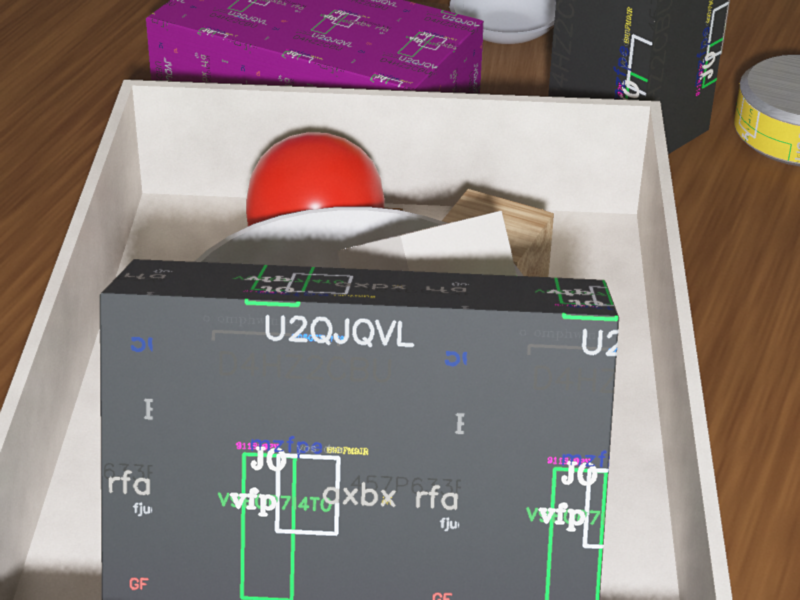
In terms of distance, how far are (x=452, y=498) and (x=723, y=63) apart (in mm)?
562

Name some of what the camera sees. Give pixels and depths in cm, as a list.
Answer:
- bowl [509,18]: 114.0 cm

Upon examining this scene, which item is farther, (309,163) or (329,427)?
(309,163)

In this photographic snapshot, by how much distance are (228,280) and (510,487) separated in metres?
0.136

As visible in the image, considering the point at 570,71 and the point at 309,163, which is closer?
the point at 309,163

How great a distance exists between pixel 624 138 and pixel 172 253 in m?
0.261

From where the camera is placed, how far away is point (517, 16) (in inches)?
44.96

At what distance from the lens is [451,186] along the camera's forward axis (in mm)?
948

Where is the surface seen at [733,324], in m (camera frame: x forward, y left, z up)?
(0.877, -0.178, -0.013)

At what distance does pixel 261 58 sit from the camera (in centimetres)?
98.5

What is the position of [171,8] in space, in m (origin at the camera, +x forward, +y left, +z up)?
(1.020, 0.142, 0.181)

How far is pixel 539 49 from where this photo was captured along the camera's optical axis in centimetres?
111.3

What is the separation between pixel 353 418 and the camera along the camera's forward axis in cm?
62.5

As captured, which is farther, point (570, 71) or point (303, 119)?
point (570, 71)

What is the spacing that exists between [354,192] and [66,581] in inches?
9.96

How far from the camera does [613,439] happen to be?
0.798 meters

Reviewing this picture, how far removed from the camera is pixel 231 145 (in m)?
0.939

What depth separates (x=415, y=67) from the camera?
0.966 meters
